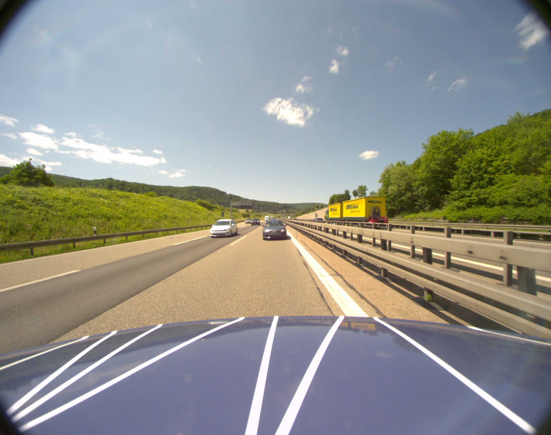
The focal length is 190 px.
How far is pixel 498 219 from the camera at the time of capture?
1958cm

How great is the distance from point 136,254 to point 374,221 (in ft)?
72.0

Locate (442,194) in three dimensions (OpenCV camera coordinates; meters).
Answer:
(26.26, -4.05, 30.66)

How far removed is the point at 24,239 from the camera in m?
11.5

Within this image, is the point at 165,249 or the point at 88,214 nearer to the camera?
the point at 165,249

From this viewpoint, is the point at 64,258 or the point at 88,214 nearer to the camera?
the point at 64,258

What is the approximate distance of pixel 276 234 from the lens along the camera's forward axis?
13.7 metres

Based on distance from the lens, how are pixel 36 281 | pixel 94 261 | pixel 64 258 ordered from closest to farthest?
1. pixel 36 281
2. pixel 94 261
3. pixel 64 258

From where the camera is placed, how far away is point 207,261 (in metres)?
7.84

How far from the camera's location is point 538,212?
1653 centimetres

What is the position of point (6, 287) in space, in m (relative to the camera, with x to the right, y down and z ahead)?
(-7.56, 1.88, 5.42)

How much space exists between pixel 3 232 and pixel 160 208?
20013mm

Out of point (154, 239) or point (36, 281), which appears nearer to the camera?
point (36, 281)

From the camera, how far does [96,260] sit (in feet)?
28.7

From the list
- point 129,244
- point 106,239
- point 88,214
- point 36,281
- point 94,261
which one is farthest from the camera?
point 88,214

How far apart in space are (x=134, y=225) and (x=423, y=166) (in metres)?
46.2

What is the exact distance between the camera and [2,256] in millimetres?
9023

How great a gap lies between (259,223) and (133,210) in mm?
24771

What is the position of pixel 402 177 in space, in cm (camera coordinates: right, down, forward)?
(2204, -735, 3380)

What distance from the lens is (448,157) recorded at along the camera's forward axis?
27135mm

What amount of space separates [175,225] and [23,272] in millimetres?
22316

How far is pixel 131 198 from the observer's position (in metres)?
28.8

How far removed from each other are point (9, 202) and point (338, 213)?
3601 cm
